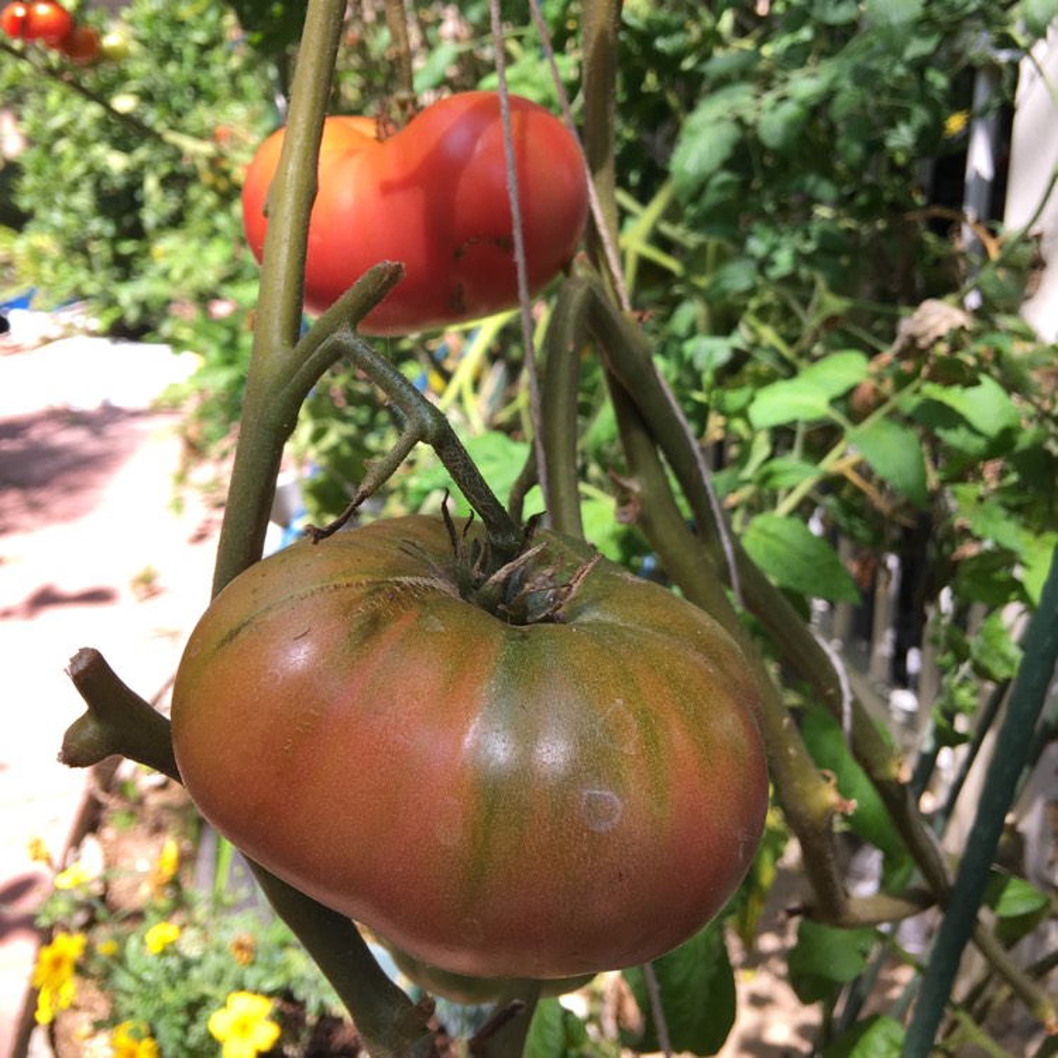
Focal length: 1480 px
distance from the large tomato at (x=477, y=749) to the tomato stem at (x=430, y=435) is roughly 2.1 in
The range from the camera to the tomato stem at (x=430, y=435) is 10.0 in.
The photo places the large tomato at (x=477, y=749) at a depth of 10.0 in.
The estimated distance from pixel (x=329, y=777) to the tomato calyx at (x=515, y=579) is 2.1 in.
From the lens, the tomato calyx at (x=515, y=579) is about 11.1 in away.
